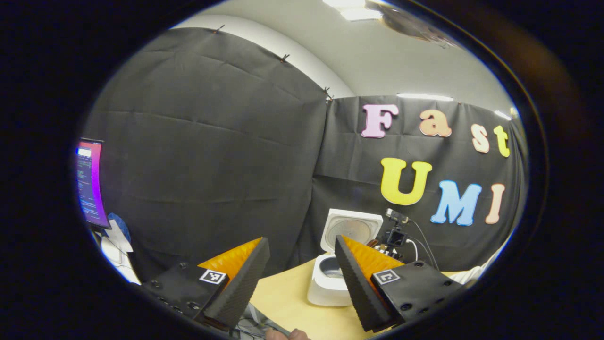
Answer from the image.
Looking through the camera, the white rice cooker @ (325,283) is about 389 mm away.
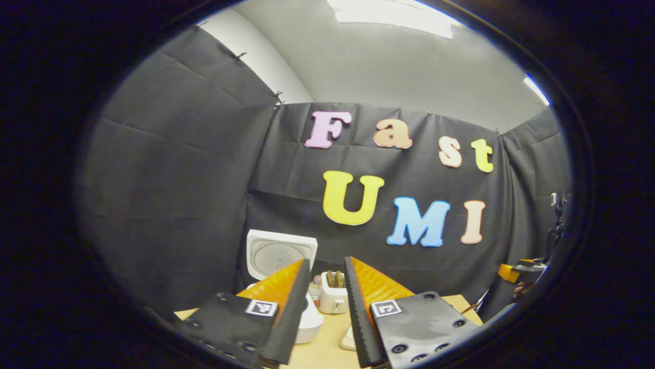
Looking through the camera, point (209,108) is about 650 mm away.
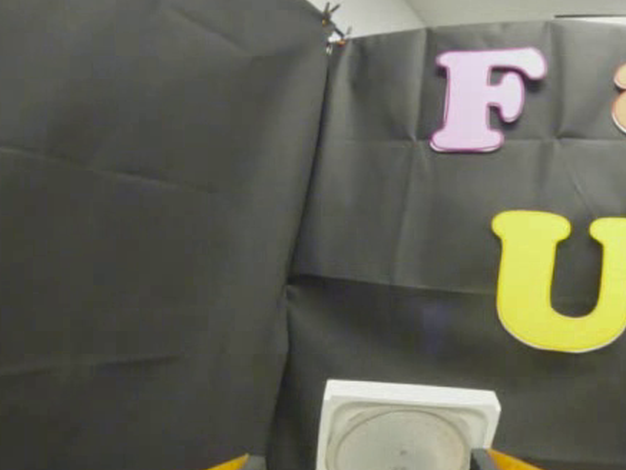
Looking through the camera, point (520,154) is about 1009 mm away.
